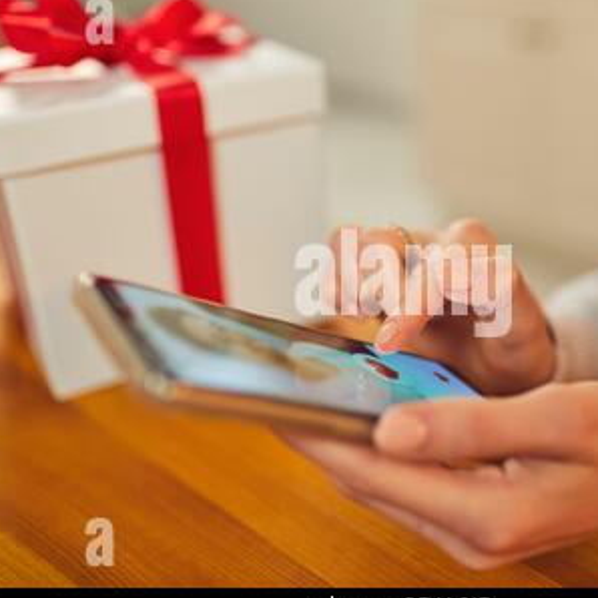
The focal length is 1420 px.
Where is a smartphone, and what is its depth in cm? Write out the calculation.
Position in the image: (255, 362)
Endpoints: (75, 302), (476, 394)
Apparent size = sqrt((476 - 75)**2 + (394 - 302)**2) = 411 px
Real size ~ 13.5 cm
Distance from the camera = focal length * real size / apparent size = 1420 * 13.5 / 411 = 46.6 cm
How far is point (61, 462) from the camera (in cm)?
63.8
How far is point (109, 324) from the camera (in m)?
0.463
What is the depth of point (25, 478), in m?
0.627
